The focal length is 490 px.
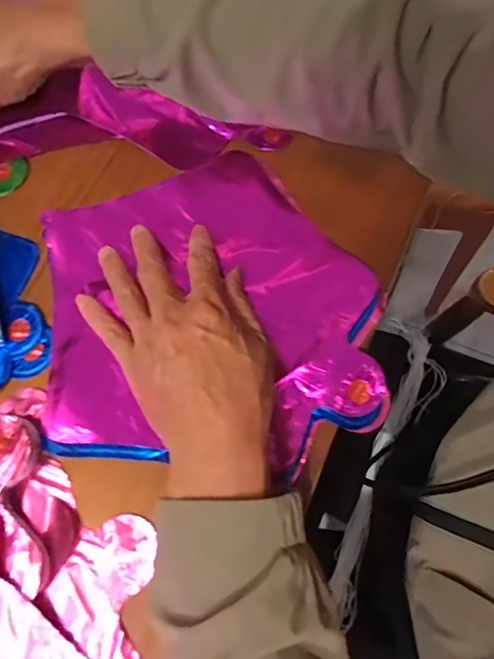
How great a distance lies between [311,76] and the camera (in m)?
0.281

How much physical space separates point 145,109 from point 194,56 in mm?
126

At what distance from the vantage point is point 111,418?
34.2cm

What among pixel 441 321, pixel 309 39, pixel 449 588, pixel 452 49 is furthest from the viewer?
pixel 441 321

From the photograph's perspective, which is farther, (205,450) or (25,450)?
(25,450)

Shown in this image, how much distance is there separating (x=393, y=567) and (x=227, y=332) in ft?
1.240

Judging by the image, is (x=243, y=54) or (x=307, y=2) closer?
(x=307, y=2)

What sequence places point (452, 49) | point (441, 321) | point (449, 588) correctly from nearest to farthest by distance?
point (452, 49) < point (449, 588) < point (441, 321)

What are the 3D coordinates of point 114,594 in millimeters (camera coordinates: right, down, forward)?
(-77, 154, 315)

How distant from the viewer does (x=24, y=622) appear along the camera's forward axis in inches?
12.20

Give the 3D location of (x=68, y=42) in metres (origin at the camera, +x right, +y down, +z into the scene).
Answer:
(-0.116, -0.187, 0.309)

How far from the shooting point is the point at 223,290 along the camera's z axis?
32.9 cm

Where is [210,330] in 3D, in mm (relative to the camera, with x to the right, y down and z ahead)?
(-22, 0, 302)

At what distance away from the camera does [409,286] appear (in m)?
1.202

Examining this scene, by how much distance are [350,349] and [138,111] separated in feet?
0.862

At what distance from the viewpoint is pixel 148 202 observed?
1.246 feet

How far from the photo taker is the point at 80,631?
0.311m

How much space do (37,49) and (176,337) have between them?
8.41 inches

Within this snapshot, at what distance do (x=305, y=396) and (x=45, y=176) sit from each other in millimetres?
273

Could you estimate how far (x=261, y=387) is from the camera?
30.3 cm

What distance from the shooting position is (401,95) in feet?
0.870

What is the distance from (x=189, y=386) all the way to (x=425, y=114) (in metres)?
0.212

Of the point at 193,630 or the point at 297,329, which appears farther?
the point at 297,329
